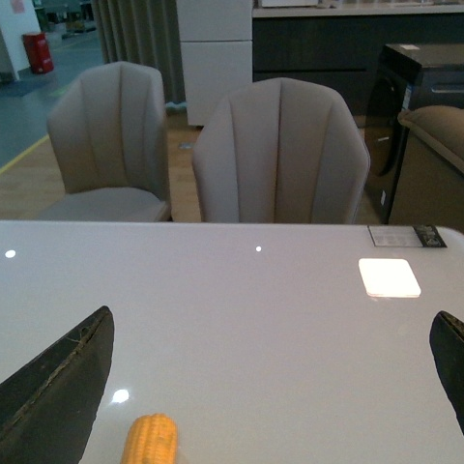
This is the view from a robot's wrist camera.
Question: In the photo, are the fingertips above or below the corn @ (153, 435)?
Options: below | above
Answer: above

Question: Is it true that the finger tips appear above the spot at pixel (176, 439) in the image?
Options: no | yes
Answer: yes

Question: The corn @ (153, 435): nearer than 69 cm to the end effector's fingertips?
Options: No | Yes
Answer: Yes

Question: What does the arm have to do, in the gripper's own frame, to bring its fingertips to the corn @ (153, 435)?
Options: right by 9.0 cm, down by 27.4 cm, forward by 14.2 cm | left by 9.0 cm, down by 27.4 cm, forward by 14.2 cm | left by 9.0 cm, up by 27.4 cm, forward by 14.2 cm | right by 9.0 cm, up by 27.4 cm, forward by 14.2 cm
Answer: left by 9.0 cm, down by 27.4 cm, forward by 14.2 cm

